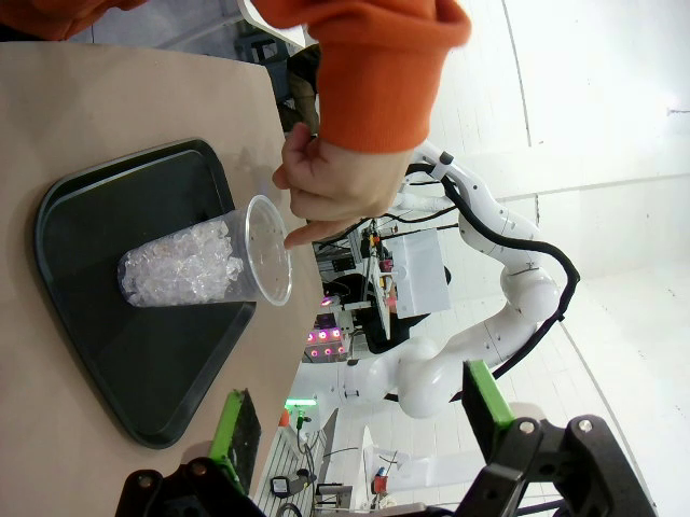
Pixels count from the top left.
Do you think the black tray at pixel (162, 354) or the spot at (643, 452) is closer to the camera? the black tray at pixel (162, 354)
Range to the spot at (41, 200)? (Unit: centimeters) about 22 centimeters
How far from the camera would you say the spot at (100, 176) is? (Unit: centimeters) about 30 centimeters
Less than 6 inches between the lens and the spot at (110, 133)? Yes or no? no
